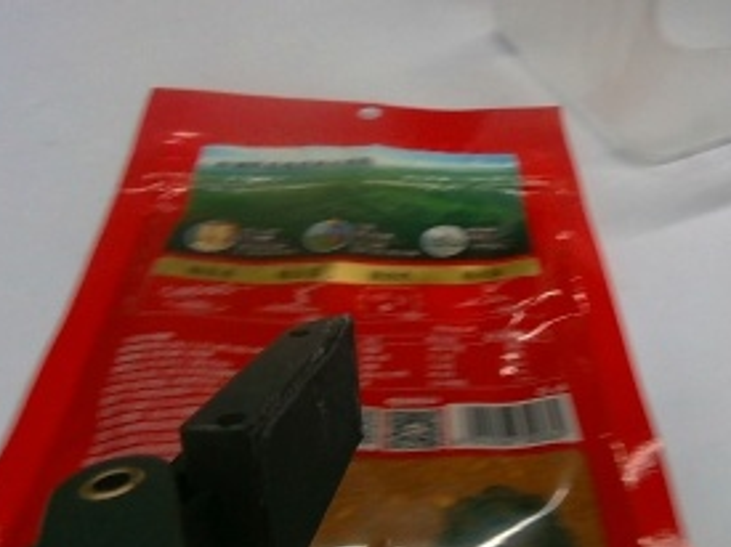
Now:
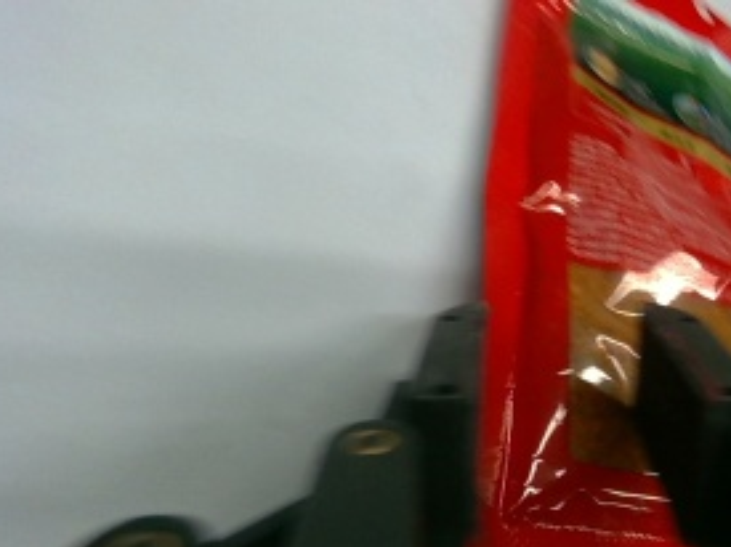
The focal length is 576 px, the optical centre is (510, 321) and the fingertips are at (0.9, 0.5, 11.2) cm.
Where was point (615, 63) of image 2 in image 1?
[234, 223]
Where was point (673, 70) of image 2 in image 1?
[315, 194]
